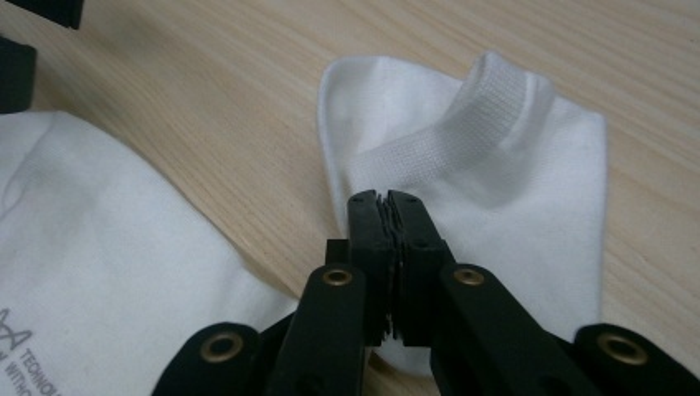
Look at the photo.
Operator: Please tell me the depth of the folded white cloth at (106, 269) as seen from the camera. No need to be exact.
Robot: 114mm.
